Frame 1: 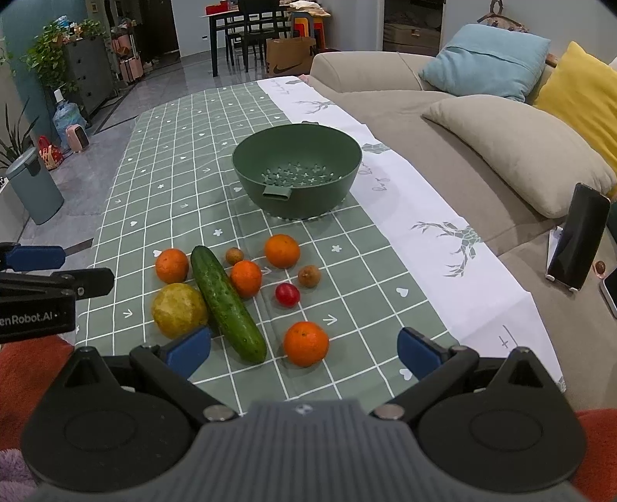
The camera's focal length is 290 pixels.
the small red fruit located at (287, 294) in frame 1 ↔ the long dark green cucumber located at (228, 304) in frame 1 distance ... 3 inches
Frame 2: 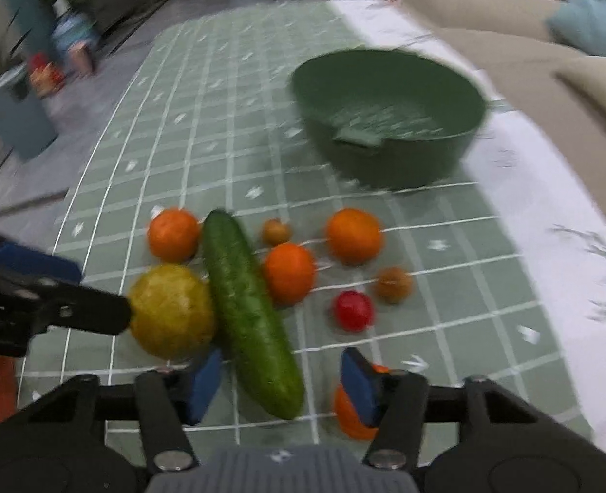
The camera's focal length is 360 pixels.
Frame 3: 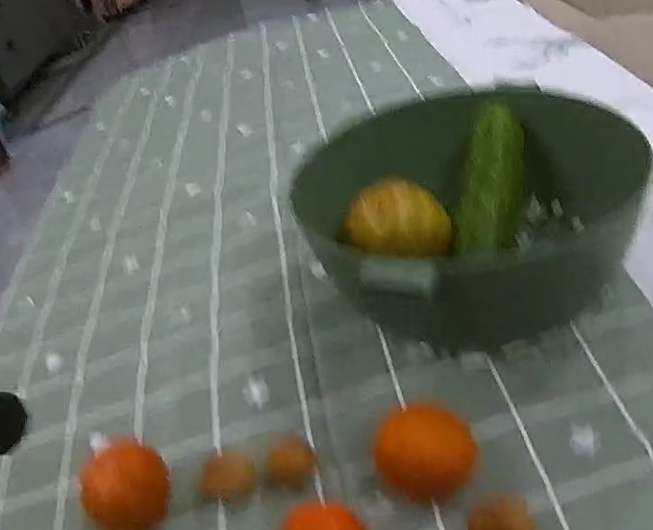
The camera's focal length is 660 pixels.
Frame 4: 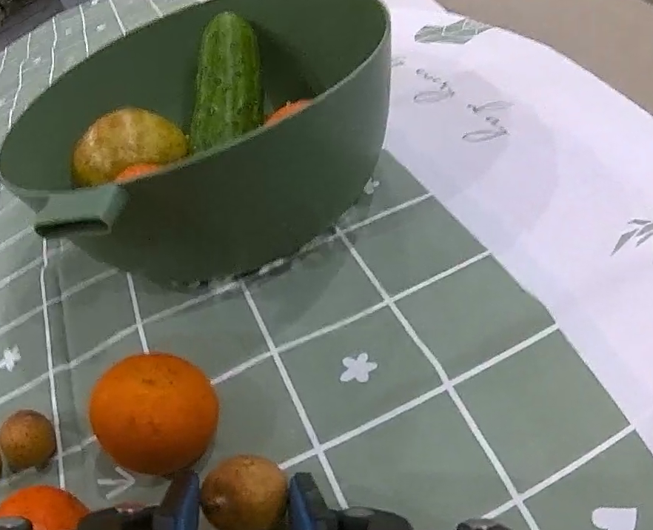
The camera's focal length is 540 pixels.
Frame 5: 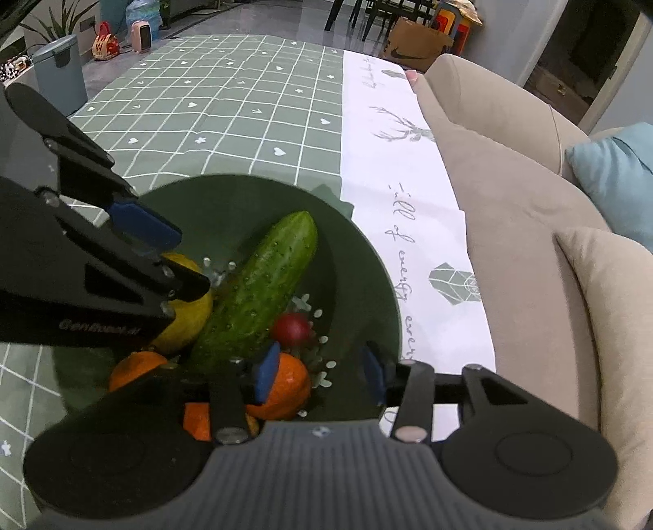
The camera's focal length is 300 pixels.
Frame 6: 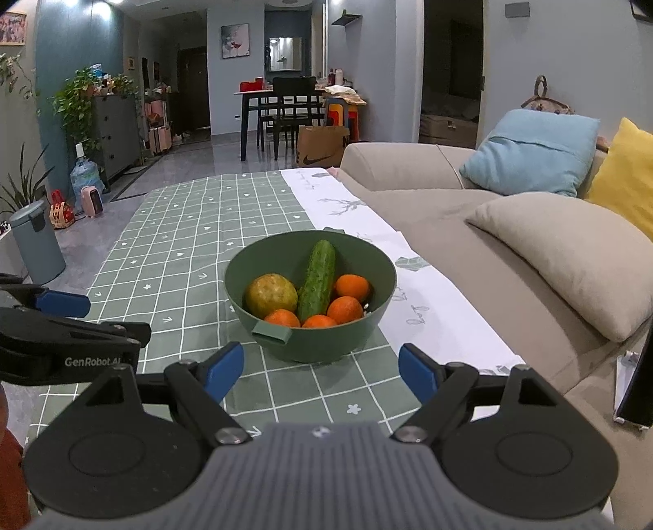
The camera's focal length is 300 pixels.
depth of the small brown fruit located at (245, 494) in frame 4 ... 5 inches
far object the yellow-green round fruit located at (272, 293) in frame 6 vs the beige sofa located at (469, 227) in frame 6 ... the beige sofa
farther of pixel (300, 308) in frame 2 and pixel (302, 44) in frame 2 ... pixel (302, 44) in frame 2
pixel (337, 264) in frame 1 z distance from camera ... 15 inches
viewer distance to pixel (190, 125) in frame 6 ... 189 inches
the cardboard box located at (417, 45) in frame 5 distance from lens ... 65 inches
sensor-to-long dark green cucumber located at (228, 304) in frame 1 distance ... 11 inches
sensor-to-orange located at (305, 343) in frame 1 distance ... 10 inches
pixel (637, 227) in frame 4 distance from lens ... 9 inches
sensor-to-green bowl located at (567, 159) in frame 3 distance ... 16 inches
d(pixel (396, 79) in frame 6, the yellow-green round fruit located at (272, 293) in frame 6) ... 93 inches
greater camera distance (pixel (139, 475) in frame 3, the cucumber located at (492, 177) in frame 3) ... the cucumber located at (492, 177) in frame 3
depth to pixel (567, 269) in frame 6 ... 15 inches
